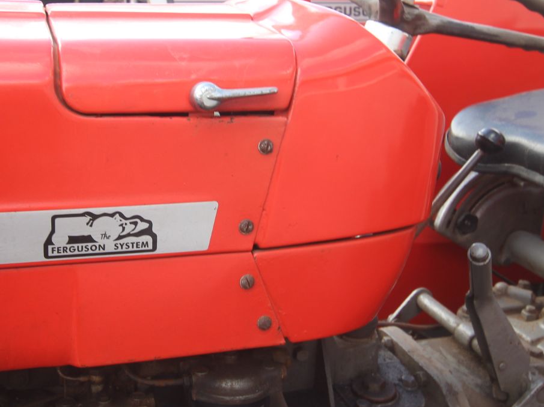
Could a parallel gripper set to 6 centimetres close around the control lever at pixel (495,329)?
Yes.
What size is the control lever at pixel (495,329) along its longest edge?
21 centimetres.
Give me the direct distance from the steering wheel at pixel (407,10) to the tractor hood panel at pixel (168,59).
41 centimetres.
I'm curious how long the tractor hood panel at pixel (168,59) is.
24 centimetres.
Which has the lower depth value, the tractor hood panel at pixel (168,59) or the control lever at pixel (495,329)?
The tractor hood panel.
